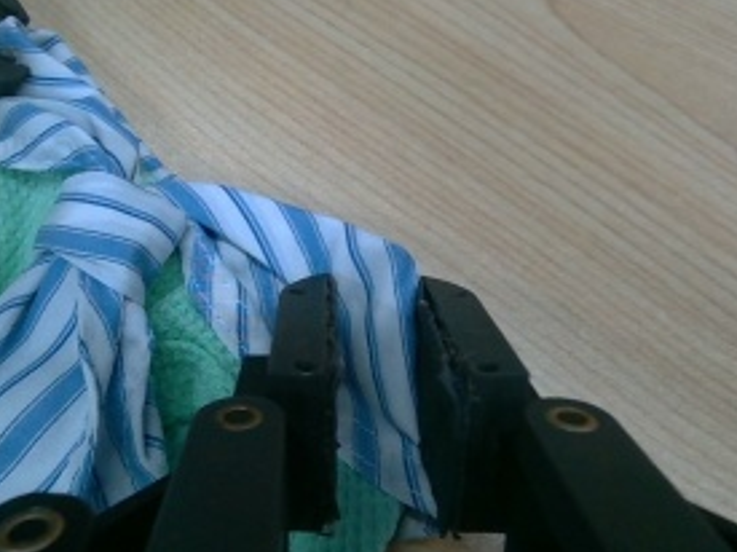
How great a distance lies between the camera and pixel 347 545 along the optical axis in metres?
0.085

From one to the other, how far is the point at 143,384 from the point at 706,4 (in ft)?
0.484

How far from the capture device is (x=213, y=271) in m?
0.095

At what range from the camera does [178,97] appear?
0.131m

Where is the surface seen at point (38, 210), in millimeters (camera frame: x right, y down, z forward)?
(-60, -12, 102)

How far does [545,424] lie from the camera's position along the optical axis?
0.067m

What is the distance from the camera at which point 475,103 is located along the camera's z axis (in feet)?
0.433

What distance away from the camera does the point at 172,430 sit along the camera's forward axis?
9.0 cm

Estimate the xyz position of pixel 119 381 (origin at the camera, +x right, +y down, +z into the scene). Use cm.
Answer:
(-3.8, 1.6, 8.6)

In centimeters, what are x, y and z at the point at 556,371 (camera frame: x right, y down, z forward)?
(3.5, 1.8, 11.4)

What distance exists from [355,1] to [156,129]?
0.056 meters

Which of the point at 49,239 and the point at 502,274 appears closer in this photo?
the point at 49,239

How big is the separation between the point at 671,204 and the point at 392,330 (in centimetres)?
7.2

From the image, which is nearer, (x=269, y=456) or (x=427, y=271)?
(x=269, y=456)

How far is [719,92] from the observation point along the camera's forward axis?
134 mm

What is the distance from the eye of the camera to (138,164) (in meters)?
0.118

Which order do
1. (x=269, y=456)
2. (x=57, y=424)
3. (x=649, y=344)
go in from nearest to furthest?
(x=269, y=456), (x=57, y=424), (x=649, y=344)

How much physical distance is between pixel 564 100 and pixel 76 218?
103mm

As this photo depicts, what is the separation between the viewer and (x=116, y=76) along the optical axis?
13.3 centimetres

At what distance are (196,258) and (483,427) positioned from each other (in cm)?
5.4

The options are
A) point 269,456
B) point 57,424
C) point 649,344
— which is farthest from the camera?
point 649,344

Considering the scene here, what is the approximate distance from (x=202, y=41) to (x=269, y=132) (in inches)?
1.19

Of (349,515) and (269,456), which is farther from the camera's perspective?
(349,515)
